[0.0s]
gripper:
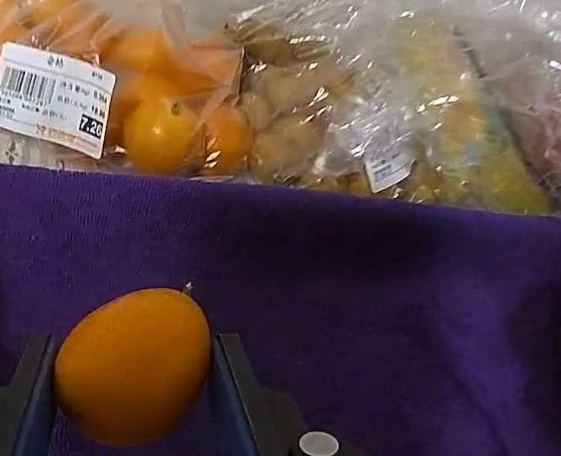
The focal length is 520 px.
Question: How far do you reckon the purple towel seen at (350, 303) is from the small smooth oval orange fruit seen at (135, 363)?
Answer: 13.4 centimetres

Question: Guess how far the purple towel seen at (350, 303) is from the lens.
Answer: 21.9 centimetres

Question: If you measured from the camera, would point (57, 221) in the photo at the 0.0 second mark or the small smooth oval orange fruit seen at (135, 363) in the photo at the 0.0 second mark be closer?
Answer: the small smooth oval orange fruit seen at (135, 363) in the photo at the 0.0 second mark

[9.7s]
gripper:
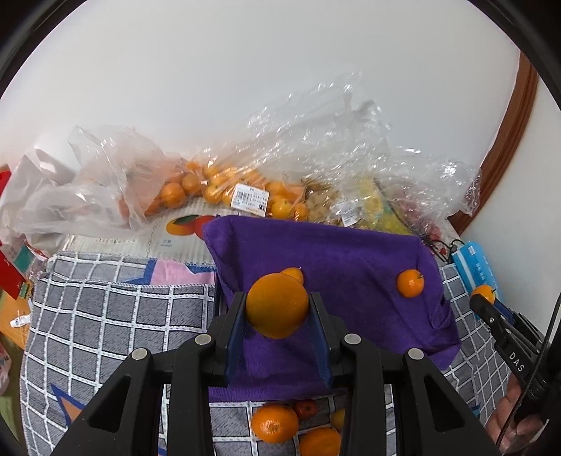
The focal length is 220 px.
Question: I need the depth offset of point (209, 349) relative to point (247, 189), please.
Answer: -24.2 centimetres

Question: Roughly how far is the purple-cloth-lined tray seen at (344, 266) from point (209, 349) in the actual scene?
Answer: 25.3 centimetres

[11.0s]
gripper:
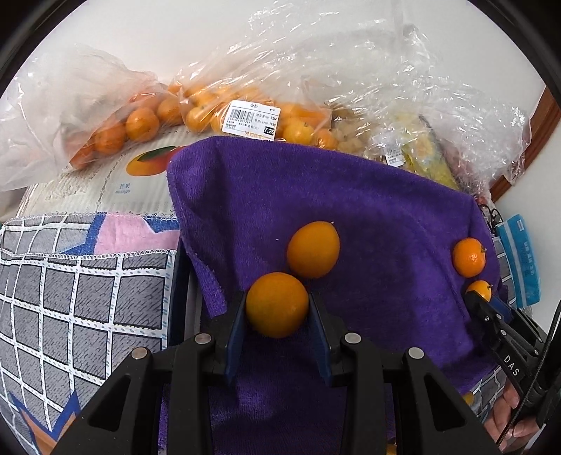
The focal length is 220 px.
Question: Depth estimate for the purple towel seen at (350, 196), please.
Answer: 18.1 centimetres

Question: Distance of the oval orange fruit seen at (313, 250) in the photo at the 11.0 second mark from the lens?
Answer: 12.2 centimetres

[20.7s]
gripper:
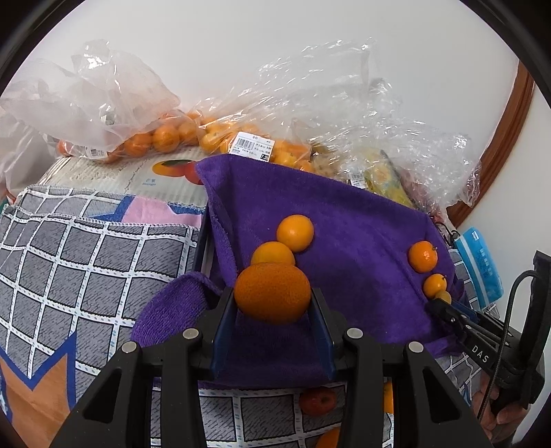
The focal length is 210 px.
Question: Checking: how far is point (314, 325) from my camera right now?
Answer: 9.4 centimetres

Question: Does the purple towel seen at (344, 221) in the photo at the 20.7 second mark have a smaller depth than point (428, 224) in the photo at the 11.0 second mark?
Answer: no

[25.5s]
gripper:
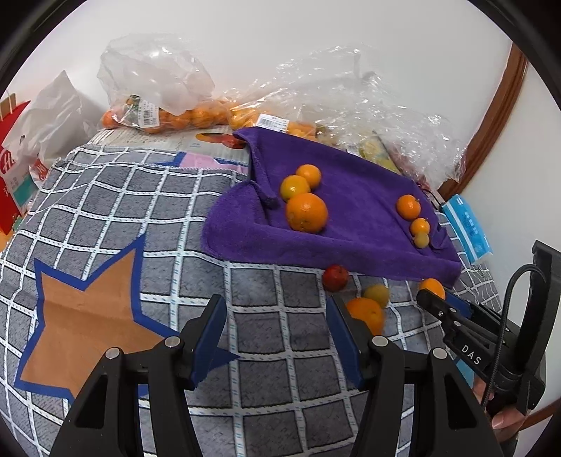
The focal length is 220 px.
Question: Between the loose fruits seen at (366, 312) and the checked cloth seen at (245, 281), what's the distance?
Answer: 10.1 centimetres

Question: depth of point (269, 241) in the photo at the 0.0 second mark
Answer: 19.8 centimetres

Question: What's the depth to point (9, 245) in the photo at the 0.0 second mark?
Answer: 15.3 centimetres

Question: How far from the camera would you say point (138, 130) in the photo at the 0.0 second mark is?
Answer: 19.9 centimetres

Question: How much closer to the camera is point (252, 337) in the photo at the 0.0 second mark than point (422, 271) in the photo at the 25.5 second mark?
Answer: 3.2 centimetres

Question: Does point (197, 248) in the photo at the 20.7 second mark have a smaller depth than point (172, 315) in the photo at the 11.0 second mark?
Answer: no

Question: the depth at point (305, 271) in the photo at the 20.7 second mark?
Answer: 18.4 centimetres

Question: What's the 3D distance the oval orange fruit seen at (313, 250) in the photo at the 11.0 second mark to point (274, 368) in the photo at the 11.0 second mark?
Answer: 7.3 centimetres

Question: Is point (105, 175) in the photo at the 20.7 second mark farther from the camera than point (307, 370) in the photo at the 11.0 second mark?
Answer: yes

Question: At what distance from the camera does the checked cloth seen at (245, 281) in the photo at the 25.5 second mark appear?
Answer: 17.1 centimetres

